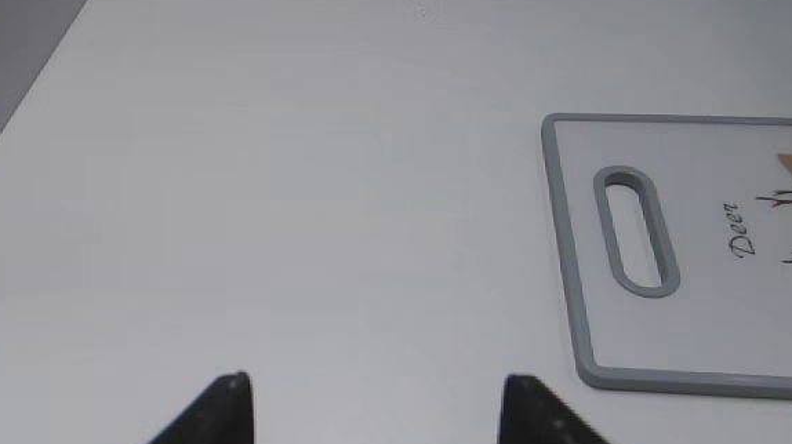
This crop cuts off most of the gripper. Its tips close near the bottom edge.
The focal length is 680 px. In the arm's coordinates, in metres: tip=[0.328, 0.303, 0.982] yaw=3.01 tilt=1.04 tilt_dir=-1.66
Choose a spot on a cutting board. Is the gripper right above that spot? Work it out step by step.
Cutting board: at (707, 324)
Going straight down, the gripper lands: below the picture
Gap right in the picture ≈ 0.176 m
Gap up in the picture ≈ 0.155 m
Picture right, in the arm's axes = (cos(yaw), sin(yaw)) = (cos(3.01), sin(3.01)) = (-0.991, 0.131)
Picture up, in the arm's axes = (-sin(yaw), cos(yaw)) = (-0.131, -0.991)
Move = gap right · picture right + gap up · picture up = 0.176 · (-0.991, 0.131) + 0.155 · (-0.131, -0.991) = (-0.195, -0.131) m
Goal = tip + move = (0.328, 0.303) + (-0.195, -0.131) = (0.133, 0.172) m
Length of the move = √((-0.195)² + (-0.131)²) = 0.235 m
Lined up (within 0.02 m)? 0.235 ≥ 0.02, so no
